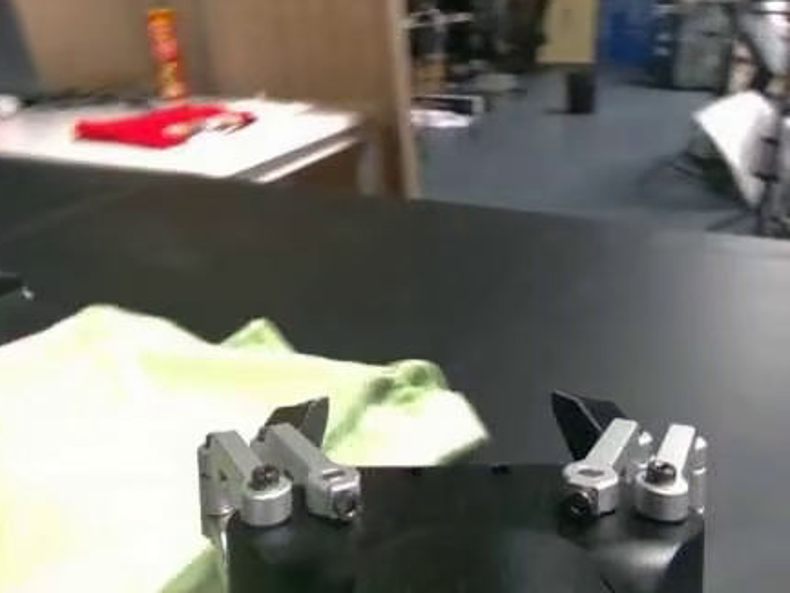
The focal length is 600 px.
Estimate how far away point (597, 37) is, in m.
6.772
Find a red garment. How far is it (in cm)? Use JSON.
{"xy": [161, 130], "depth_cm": 102.3}
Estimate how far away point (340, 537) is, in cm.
14.0
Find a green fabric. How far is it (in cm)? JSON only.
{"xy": [11, 475], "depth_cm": 26.7}
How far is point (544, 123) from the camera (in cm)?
470.6
